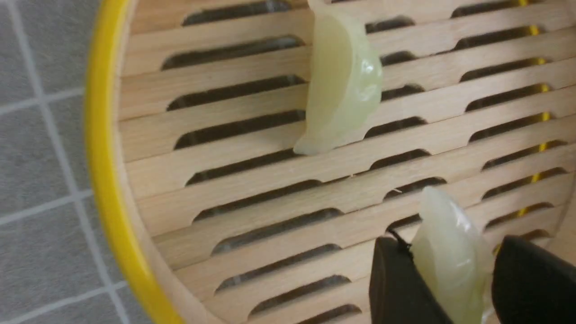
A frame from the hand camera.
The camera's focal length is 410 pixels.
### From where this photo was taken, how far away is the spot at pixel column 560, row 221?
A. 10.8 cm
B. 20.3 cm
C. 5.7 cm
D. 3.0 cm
B

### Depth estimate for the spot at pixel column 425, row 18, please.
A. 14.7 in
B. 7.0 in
B

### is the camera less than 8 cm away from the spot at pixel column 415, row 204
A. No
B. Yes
A

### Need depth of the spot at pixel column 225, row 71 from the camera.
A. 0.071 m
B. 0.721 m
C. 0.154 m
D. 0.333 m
C

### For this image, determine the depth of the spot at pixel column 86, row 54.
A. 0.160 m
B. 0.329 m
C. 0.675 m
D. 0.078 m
A

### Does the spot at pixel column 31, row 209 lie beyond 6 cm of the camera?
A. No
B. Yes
B

